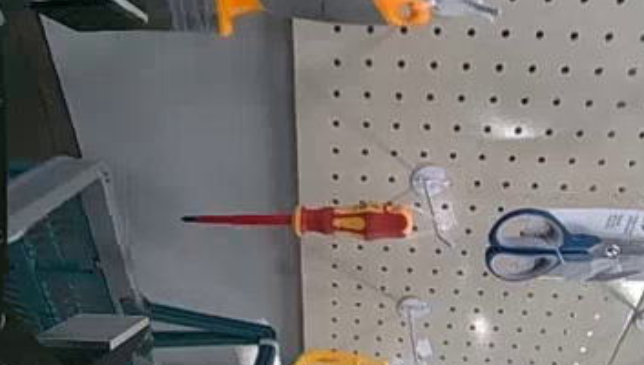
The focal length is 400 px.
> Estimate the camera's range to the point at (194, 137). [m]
About 0.441 m.
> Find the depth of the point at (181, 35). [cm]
About 39.0 cm.
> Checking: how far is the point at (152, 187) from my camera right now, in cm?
About 47.9 cm.
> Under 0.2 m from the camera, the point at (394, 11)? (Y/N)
N.
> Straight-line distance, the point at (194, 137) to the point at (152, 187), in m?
About 0.090 m.
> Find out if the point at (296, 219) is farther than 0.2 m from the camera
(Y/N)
Y.
